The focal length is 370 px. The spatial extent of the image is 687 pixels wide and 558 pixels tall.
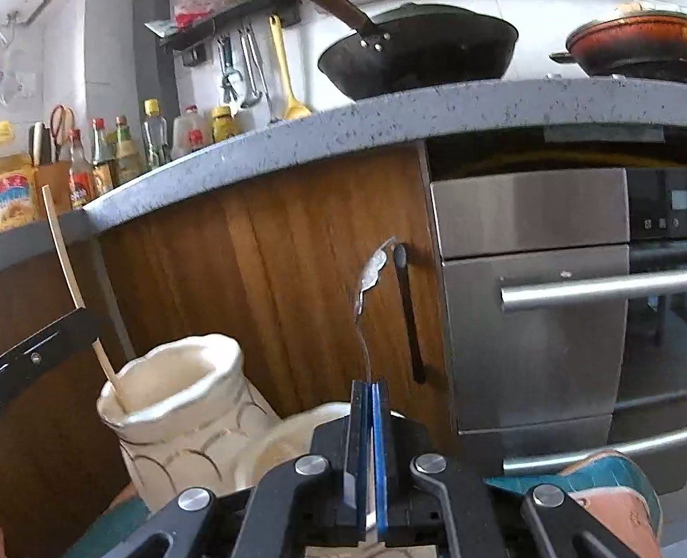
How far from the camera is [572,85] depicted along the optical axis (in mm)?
243

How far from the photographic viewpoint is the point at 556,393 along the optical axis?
359mm

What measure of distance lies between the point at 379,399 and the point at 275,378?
0.373m

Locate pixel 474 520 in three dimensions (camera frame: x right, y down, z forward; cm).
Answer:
(2.5, 4.6, 5.7)

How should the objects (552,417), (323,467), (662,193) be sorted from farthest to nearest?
(552,417) > (662,193) > (323,467)

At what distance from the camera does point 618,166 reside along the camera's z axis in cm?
28.2

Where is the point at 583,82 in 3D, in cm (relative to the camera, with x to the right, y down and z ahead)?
(20.4, -17.6, 23.9)

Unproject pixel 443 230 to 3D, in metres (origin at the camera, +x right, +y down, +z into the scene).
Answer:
(0.095, -0.047, 0.344)

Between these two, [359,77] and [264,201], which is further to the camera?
[359,77]

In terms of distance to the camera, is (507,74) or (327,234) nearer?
(327,234)

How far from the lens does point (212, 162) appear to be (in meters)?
0.356

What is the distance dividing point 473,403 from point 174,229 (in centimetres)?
41.7

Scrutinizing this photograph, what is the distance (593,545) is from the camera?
4.4 cm

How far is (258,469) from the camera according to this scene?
14.2 centimetres

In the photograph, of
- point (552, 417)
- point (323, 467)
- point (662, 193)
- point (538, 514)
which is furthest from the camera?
point (552, 417)

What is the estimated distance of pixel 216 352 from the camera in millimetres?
194

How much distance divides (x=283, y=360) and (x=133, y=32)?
3.777 feet

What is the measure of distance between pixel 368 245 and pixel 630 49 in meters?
0.557

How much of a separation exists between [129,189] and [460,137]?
388 mm

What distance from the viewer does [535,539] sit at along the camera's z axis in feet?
0.169

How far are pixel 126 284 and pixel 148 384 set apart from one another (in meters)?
0.364

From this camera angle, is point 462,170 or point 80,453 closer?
point 462,170

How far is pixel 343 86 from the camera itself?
59.7cm
